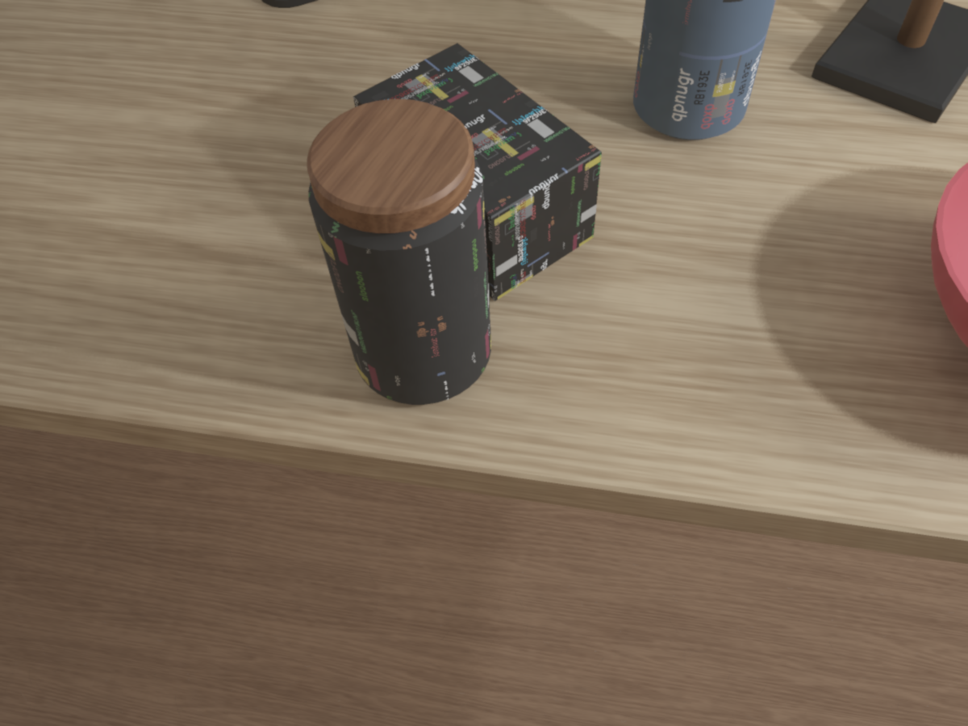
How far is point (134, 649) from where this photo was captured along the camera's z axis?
1228 millimetres

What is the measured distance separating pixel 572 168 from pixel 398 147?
133 millimetres

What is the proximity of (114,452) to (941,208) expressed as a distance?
1.314 meters

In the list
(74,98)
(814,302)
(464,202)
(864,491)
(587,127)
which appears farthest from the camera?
(74,98)

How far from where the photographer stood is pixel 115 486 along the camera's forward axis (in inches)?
54.31

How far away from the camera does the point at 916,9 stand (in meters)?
0.580

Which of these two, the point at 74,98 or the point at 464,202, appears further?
the point at 74,98

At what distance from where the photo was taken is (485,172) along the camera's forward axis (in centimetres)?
46.5

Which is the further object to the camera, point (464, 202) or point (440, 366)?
point (440, 366)

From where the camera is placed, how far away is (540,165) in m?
0.467

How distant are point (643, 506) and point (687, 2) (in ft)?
0.955

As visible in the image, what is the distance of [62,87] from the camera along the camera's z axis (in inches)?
25.07

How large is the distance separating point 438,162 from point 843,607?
1.108 metres

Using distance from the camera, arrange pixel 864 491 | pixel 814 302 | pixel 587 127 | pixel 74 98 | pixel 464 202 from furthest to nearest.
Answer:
pixel 74 98 → pixel 587 127 → pixel 814 302 → pixel 864 491 → pixel 464 202

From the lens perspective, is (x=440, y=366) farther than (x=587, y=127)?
No

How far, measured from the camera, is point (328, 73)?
63.3cm

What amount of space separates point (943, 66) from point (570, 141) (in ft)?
0.990

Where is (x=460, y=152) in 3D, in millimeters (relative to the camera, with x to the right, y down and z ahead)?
(-10, -89, 360)

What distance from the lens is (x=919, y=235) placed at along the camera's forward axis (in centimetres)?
52.1

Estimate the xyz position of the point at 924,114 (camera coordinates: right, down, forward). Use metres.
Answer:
(0.298, -0.168, 0.575)

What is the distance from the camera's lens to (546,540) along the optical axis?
129.9 centimetres

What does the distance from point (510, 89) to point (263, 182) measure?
0.181 m

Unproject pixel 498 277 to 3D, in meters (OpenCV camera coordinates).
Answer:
(0.009, -0.049, 0.489)
